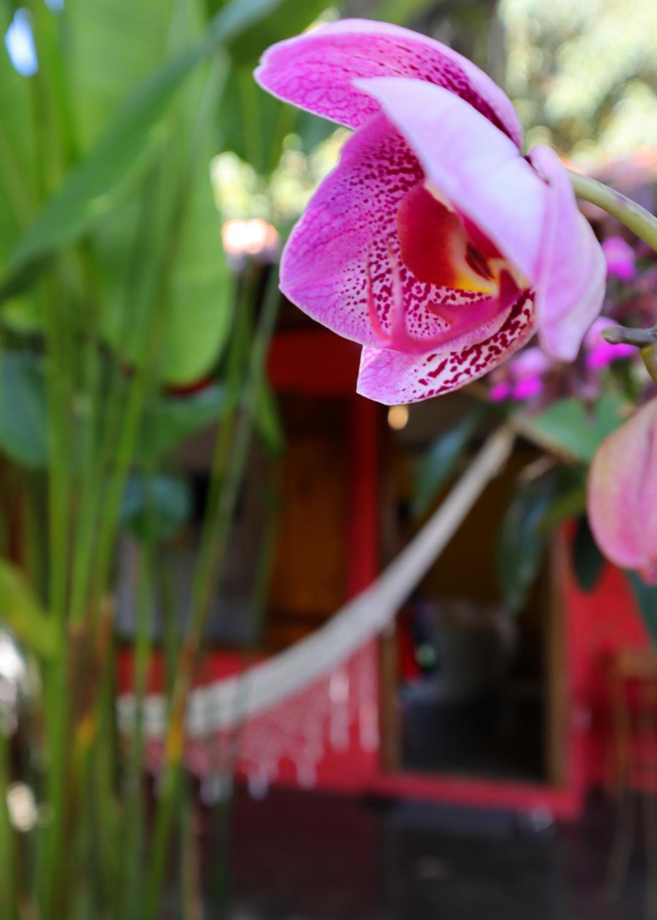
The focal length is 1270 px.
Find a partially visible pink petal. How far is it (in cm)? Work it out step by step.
Location: (367, 56)
Edges: (262, 58), (507, 96)
Size in the image = sqrt((507 - 262)^2 + (96 - 58)^2) = 248 px
Actual size: about 4.9 cm
Depth = focal length * actual size / size in the image = 1270 * 4.9 / 248 = 25.1 cm
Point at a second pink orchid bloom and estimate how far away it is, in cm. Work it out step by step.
Location: (429, 215)
Edges: (330, 25), (504, 359)
Size in the image = sqrt((504 - 330)^2 + (359 - 25)^2) = 377 px
Actual size: about 7.6 cm
Depth = focal length * actual size / size in the image = 1270 * 7.6 / 377 = 25.6 cm
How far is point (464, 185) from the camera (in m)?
0.238
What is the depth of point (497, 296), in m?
0.254
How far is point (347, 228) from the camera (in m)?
0.264
